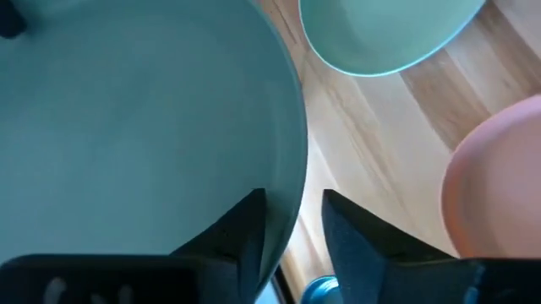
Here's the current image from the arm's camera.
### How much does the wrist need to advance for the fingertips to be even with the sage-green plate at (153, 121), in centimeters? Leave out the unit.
3.3

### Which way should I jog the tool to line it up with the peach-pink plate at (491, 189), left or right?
right

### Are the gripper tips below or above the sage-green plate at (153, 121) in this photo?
below

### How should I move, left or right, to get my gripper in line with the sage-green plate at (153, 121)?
left

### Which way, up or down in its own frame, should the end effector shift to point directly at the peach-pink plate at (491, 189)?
down

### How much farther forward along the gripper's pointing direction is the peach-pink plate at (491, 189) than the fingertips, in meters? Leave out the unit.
0.118

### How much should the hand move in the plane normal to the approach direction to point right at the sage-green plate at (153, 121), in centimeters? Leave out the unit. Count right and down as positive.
-6.8, -2.5

